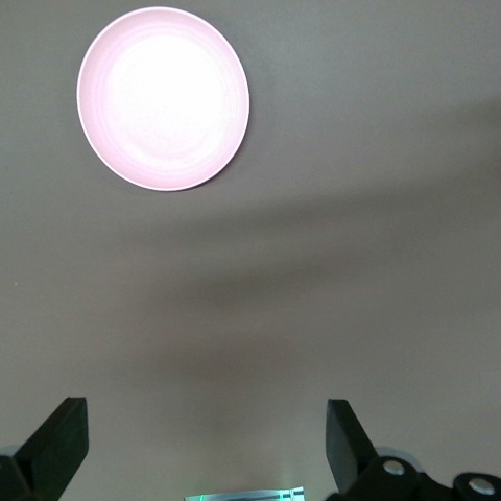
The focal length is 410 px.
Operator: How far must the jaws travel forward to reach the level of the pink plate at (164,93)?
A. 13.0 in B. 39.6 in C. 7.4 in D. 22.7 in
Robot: A
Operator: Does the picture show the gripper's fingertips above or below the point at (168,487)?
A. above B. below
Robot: A
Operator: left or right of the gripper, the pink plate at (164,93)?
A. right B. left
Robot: B
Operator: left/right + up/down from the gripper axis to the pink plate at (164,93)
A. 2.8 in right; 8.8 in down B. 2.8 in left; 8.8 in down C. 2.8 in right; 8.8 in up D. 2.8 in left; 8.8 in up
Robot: D
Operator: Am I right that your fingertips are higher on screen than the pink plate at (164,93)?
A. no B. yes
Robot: A
